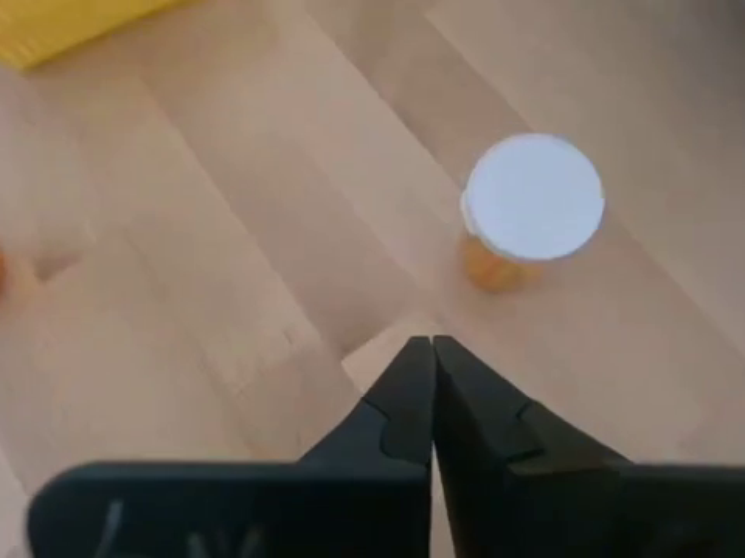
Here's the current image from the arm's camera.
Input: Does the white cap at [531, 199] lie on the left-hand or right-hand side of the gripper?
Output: To bring the tool in line with the white cap at [531, 199], nudge it right.
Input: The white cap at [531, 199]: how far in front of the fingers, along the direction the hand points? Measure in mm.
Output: Along where the gripper points, the separation between its tips and the white cap at [531, 199] is 72 millimeters.
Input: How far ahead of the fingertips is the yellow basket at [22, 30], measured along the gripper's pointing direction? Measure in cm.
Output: In the pointing direction, the distance still to close between the jaws and the yellow basket at [22, 30] is 17.4 centimeters.
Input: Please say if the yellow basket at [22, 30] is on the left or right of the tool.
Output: Measured against the claw, the yellow basket at [22, 30] lies left.
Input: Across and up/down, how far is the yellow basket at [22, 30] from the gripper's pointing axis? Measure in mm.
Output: The alignment correction needed for the yellow basket at [22, 30] in the end effector's frame is 183 millimeters left and 83 millimeters up.
